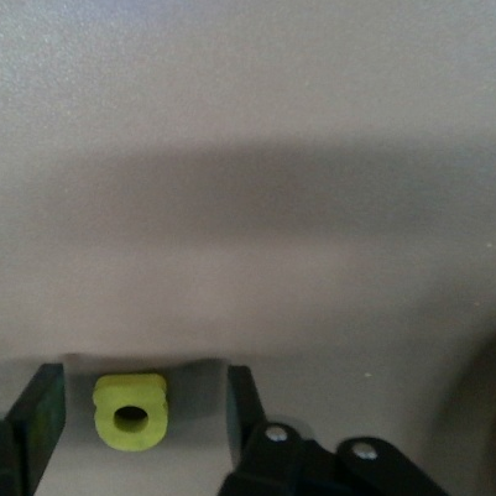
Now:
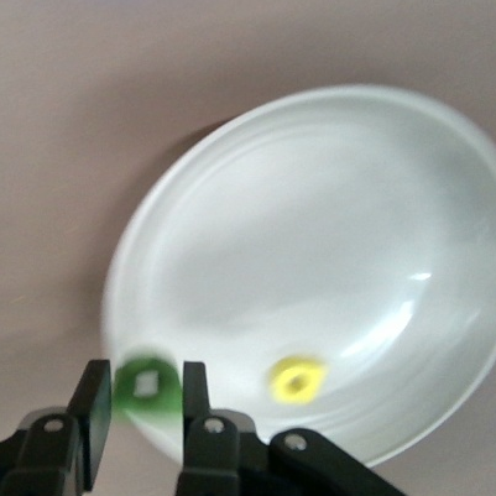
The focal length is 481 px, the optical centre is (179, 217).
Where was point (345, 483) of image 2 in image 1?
on the gripper
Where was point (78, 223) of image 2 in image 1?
[487, 298]
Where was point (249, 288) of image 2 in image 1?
out of view
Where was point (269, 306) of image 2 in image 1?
out of view
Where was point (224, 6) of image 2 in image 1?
out of view
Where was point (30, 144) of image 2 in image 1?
[474, 179]
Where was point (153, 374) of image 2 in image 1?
moved
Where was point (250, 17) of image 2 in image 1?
out of view
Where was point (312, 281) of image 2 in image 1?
out of view
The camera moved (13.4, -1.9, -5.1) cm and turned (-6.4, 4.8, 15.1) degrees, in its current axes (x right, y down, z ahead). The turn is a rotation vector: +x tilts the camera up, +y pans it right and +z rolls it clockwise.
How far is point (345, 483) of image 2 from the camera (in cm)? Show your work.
Same point in image 1: it moves with the camera, so can't triangulate
Depth by eye: about 9.6 cm
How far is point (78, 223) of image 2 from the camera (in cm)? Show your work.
Same point in image 1: (487, 298)
Lens distortion: small
With the camera's turn undone = (487, 298) rotated by (6.4, -4.8, -15.1) degrees = (435, 168)
Shift in x = 435 - 78 = 357 px
Pixels from centre = 435 - 179 = 256 px
Depth = (focal length * move right - pixels from centre * move ahead) / shift = (481 * 13.4 - 256 * (-5.1)) / 357 = (6445.4 - (-1305.6)) / 357 = 7751 / 357 = 21.7 cm
